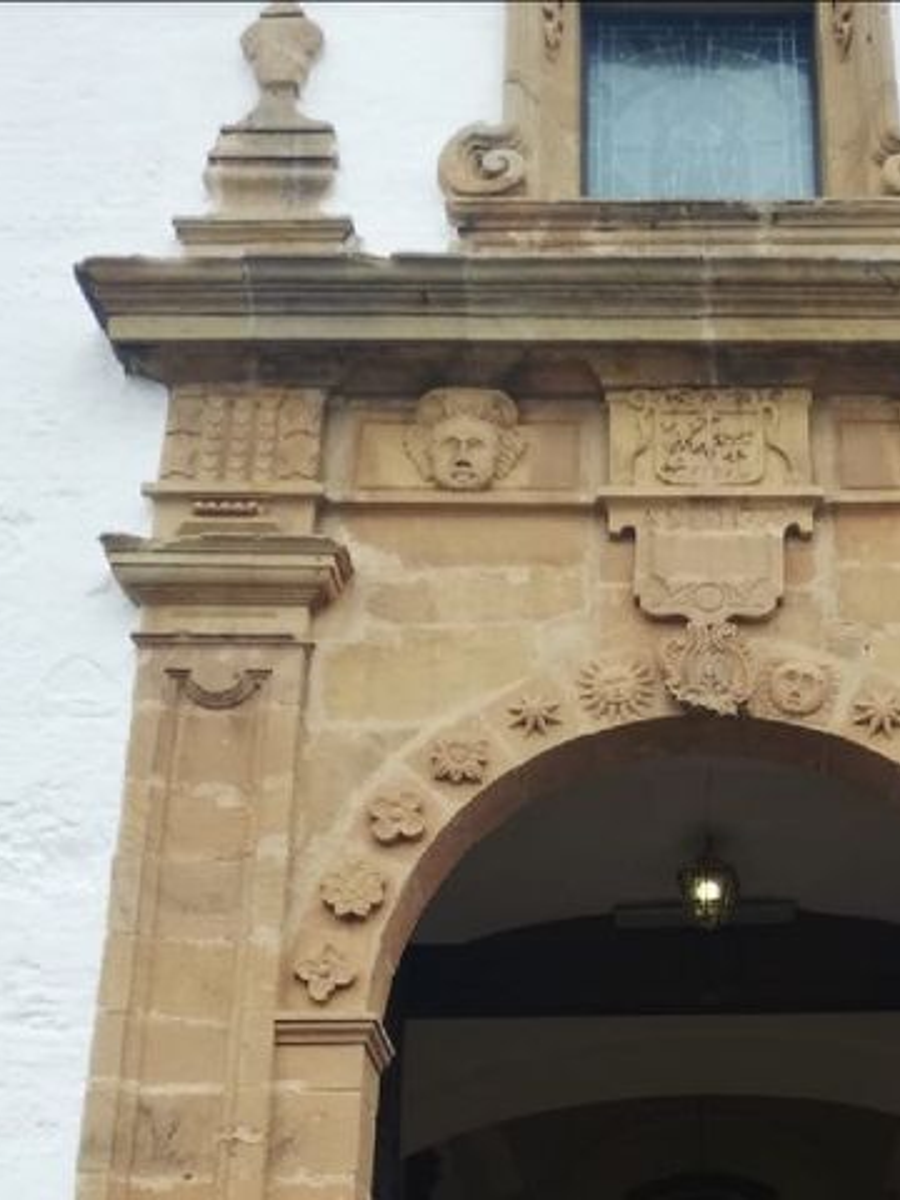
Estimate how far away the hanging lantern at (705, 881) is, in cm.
785.9
